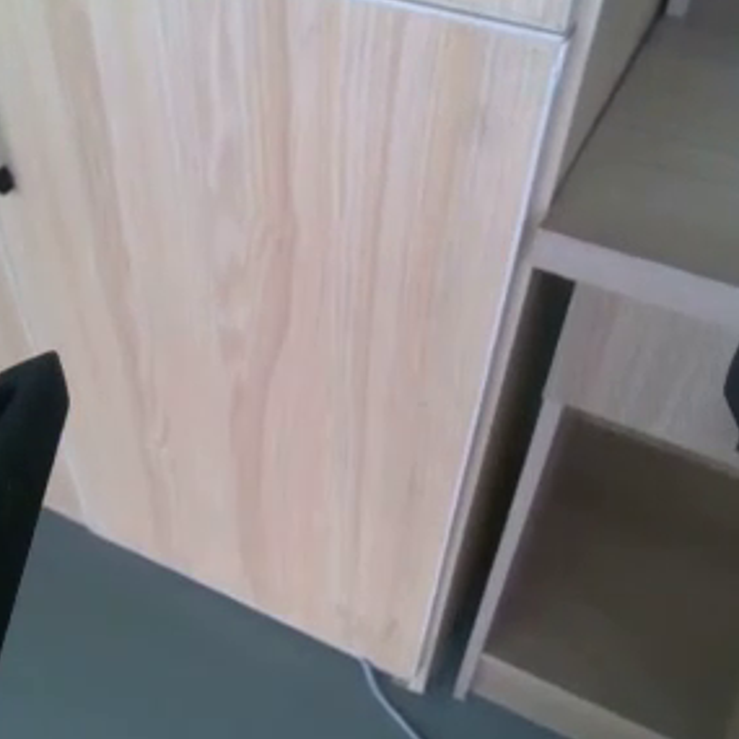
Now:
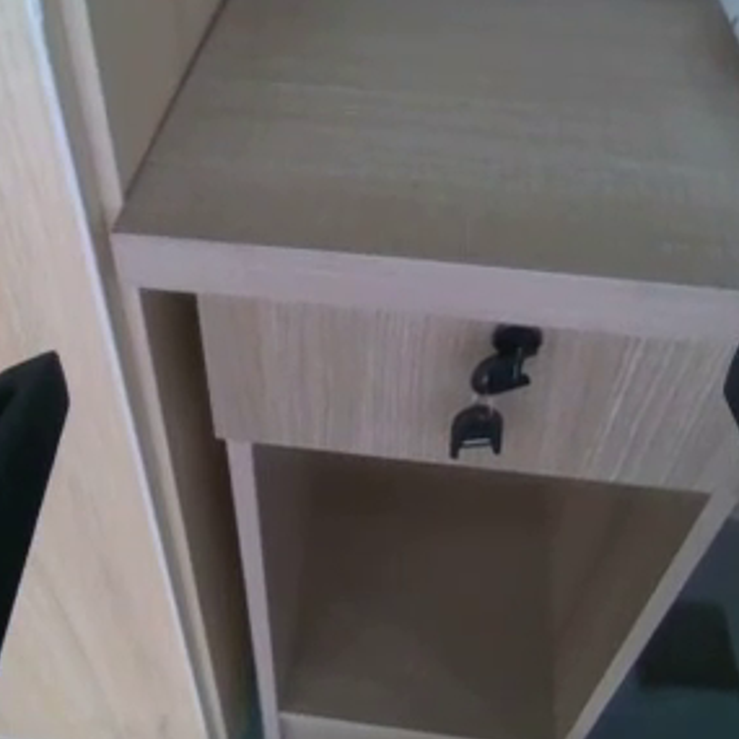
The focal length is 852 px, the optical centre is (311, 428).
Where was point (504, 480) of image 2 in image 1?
[727, 522]
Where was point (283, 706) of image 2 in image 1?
[487, 648]
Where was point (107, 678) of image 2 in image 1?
[365, 573]
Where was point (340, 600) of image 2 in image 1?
[554, 579]
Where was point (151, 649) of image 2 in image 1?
[413, 557]
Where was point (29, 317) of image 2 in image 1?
[451, 272]
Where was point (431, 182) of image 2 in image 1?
out of view
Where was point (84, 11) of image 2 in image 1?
[580, 80]
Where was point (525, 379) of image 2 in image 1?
out of view
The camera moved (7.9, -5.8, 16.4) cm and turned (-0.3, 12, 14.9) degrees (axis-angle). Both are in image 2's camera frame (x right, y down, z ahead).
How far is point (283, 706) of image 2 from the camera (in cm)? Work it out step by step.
In image 1: (487, 648)
Lens distortion: small
Corrected for the turn = (487, 648) rotated by (0.3, -12, -14.9) degrees = (356, 609)
Disparity in y = 609 − 706 = -97 px
Pixels from centre = 609 − 428 = 181 px
Depth = (focal length × move down − pixels from centre × move ahead) / disparity = (852 × (-5.8) − 181 × 16.4) / (-97) = (-4941.6 − 2968.4) / (-97) = -7910 / (-97) = 81.5 cm
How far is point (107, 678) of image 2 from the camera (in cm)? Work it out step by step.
In image 1: (365, 573)
Lens distortion: small
Corrected for the turn = (365, 573) rotated by (0.3, -12, -14.9) degrees = (223, 573)
Disparity in x = 223 − 107 = 116 px
Pixels from centre = 223 − 311 = -88 px
Depth = (focal length × move right − pixels from centre × move ahead) / disparity = (852 × 7.9 − (-88) × 16.4) / 116 = (6730.8 − (-1443.2)) / 116 = 8174 / 116 = 70.5 cm
